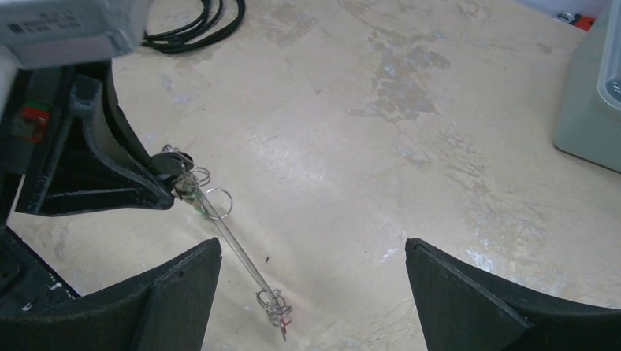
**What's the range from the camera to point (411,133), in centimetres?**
44.3

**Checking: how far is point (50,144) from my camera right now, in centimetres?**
15.1

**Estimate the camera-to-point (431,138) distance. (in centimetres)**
43.8

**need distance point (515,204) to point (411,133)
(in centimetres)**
15.0

